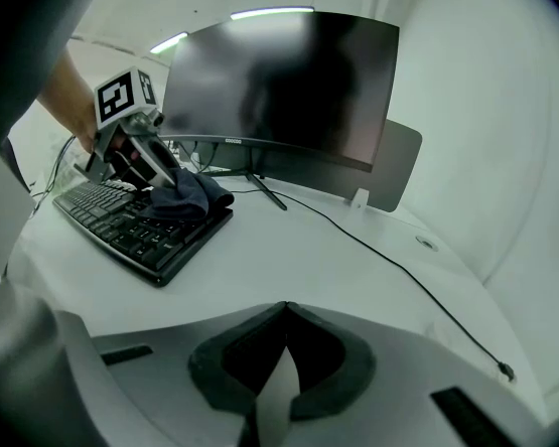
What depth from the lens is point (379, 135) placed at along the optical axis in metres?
0.240

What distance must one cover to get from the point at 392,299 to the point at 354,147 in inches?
10.62

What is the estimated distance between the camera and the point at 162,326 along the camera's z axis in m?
0.081

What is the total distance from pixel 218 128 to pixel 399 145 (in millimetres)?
460

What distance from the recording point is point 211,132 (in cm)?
33.8

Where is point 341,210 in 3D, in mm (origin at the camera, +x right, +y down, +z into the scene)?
(152, -31, 352)

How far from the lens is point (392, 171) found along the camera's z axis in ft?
1.103

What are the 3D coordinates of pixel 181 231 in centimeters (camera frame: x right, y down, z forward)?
(-10.1, 0.7, 14.4)

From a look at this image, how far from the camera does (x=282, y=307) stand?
0.322 ft

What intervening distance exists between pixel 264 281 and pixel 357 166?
277mm

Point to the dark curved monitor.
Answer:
(279, 78)

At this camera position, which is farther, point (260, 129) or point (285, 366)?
point (260, 129)

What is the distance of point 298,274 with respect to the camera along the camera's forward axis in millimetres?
148

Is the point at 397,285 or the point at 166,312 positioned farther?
the point at 397,285

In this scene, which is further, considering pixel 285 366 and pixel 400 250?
pixel 400 250

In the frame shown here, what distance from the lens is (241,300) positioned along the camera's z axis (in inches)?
4.38

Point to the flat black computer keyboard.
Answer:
[129,224]

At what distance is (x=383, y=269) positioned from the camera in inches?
6.87

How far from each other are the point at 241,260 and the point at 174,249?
0.211 feet
